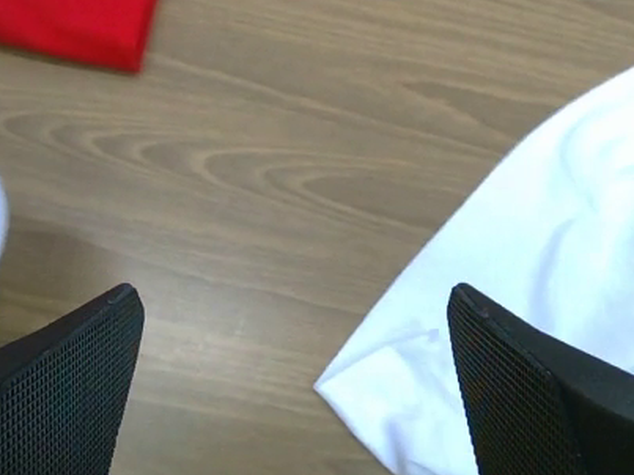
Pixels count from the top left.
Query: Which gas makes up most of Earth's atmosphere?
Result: Nitrogen makes up most of Earth's atmosphere.
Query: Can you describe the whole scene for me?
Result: The view looks down on a brown wood-grain surface, with a slightly wrinkled white cloth spread across the right side. A red item that looks like fabric is in the top left corner, and a pale rounded edge shows at the far left. Two black, textured gripper fingers reach in from the bottom corners.
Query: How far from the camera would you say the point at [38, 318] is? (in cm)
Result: 32 centimeters
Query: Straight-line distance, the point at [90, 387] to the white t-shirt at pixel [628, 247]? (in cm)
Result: 33 centimeters
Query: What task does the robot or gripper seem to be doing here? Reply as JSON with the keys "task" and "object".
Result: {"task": "handling or folding fabric", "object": "white cloth"}
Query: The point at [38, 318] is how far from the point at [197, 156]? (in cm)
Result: 12 centimeters
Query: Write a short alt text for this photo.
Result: A gripper's two dark, textured fingers above a wood-grain surface with a white cloth on the right and a red item in the top left corner.
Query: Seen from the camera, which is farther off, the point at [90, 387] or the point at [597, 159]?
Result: the point at [597, 159]
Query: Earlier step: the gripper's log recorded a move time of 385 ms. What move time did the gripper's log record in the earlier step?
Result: 385 ms
